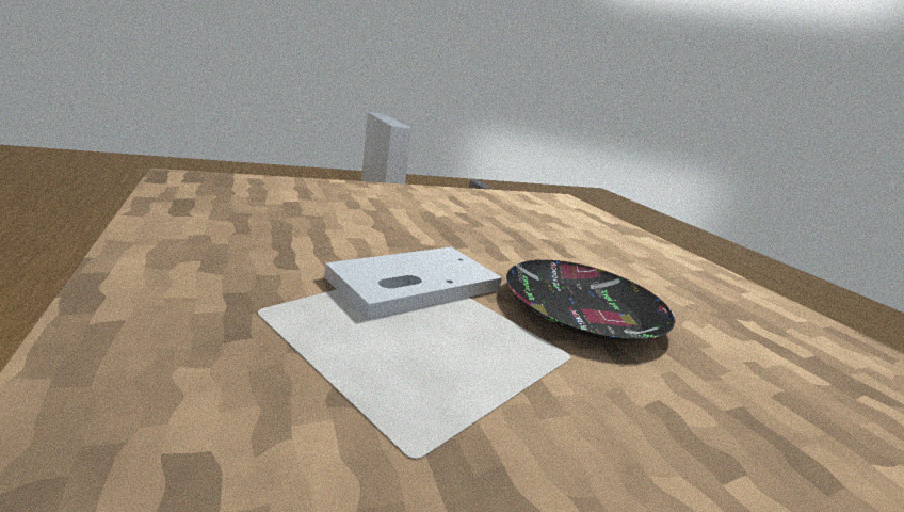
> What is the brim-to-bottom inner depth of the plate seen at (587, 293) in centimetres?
2.3 centimetres.
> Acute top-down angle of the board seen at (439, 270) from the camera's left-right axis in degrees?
38°.
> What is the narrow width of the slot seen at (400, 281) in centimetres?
2.6 centimetres.
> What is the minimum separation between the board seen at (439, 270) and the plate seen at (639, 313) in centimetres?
0.7 centimetres.
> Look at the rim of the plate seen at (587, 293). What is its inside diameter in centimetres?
21.9 centimetres.
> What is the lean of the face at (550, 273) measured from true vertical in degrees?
58°.
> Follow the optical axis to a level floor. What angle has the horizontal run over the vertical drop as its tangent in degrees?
69°.
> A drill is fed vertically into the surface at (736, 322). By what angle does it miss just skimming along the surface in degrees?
90°.
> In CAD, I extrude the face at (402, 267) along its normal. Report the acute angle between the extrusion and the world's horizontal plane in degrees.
90°.
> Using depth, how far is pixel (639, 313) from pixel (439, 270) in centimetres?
28.2 centimetres.
